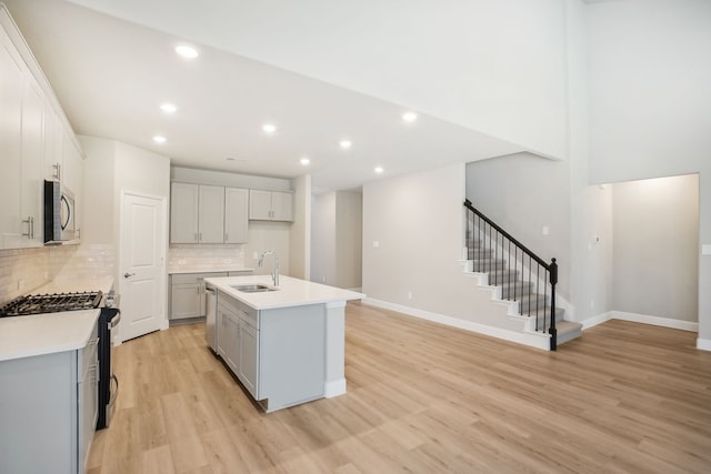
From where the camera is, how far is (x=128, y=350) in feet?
13.5

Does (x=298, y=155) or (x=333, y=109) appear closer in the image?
(x=333, y=109)

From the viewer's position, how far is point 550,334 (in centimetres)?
427

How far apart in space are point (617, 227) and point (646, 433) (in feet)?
14.9

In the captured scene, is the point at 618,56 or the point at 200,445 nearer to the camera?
the point at 200,445

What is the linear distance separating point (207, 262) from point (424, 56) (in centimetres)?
475

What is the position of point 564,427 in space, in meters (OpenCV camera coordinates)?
(1.53, 1.40, 2.50)

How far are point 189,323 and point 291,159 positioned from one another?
10.1ft

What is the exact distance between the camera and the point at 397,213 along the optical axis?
6.45 metres

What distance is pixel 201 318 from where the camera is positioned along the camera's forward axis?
18.4 ft

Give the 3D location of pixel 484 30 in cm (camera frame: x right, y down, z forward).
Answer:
(138, -220, 364)

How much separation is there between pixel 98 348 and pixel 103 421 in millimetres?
538

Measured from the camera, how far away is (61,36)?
80.6 inches

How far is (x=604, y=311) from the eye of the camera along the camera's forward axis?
19.1 ft

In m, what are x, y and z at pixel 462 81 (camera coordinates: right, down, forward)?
(1.09, -1.58, 3.47)

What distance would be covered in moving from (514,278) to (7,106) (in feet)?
19.2

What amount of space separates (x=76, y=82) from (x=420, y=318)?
528 centimetres

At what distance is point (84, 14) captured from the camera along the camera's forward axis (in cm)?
185

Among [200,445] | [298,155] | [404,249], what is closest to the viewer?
[200,445]

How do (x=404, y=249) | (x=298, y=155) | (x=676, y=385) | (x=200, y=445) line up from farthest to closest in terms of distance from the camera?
(x=404, y=249), (x=298, y=155), (x=676, y=385), (x=200, y=445)

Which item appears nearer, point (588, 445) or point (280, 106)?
point (588, 445)

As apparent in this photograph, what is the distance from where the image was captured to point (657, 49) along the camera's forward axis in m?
4.75

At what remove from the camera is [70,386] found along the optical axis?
5.39 feet
